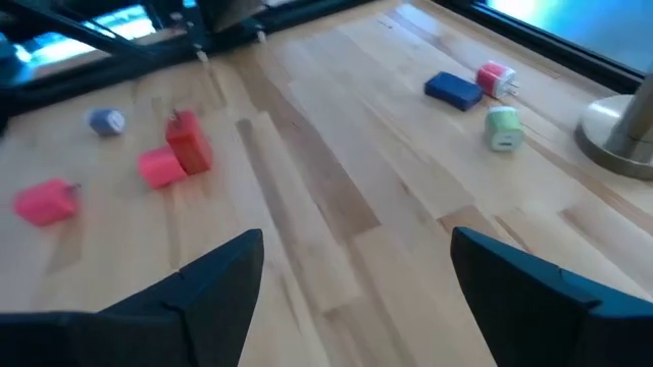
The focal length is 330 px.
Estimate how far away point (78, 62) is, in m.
0.58
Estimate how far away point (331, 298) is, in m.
0.26
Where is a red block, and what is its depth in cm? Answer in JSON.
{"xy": [46, 203], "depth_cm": 33.3}
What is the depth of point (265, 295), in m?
0.27
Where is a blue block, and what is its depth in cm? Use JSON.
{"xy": [447, 88], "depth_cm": 39.3}
